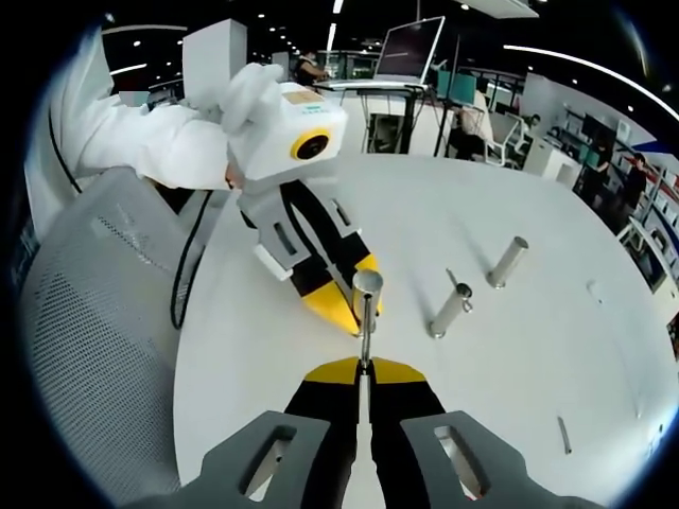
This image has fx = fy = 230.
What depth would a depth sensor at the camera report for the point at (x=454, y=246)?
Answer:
Estimated at 265 mm.
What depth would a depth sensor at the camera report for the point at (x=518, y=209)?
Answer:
Estimated at 359 mm.
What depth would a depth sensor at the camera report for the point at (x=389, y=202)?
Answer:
Estimated at 329 mm.
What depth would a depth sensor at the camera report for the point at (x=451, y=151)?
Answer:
Estimated at 1900 mm.
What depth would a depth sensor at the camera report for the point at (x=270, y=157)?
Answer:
Estimated at 115 mm.
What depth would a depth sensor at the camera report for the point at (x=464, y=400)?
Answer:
Estimated at 139 mm.
